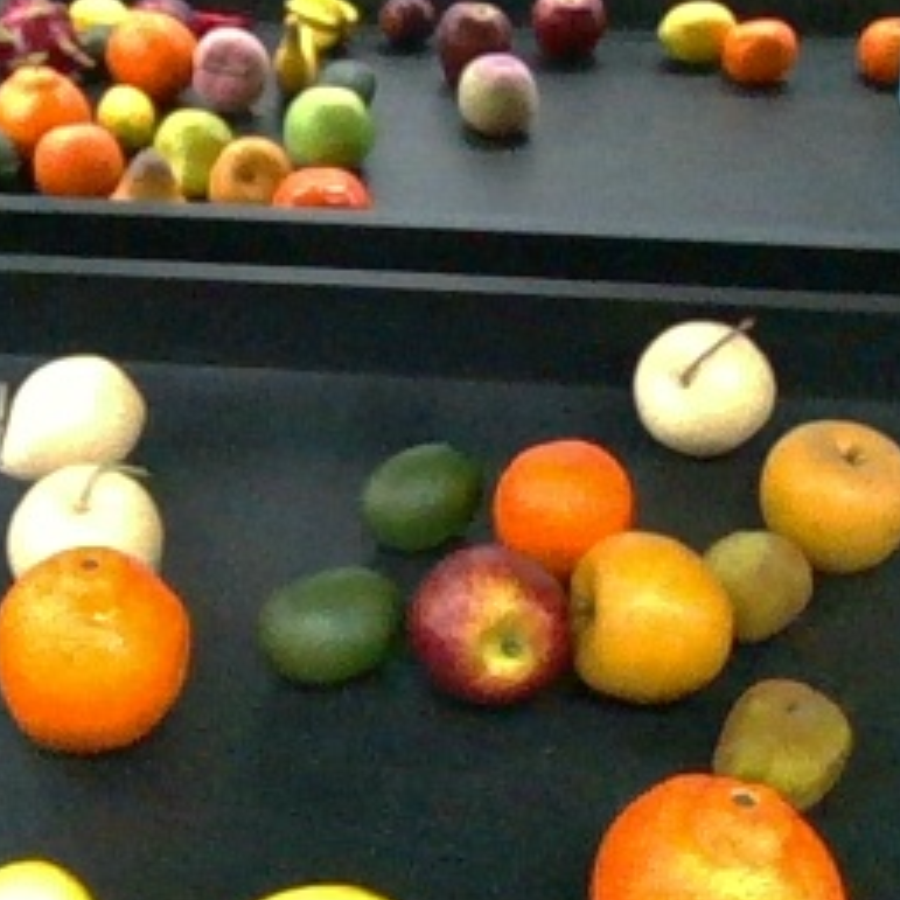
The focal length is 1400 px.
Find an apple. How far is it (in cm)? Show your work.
Pixel: (492, 618)
Endpoints: (490, 544), (490, 705)
Size in the image = 705 − 544 = 161 px
Actual size ≈ 8.3 cm
Depth = focal length × actual size ÷ size in the image = 1400 × 8.3 ÷ 161 = 72.2 cm
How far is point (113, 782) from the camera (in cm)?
67.8
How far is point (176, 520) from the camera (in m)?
0.874
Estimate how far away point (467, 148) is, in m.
1.402
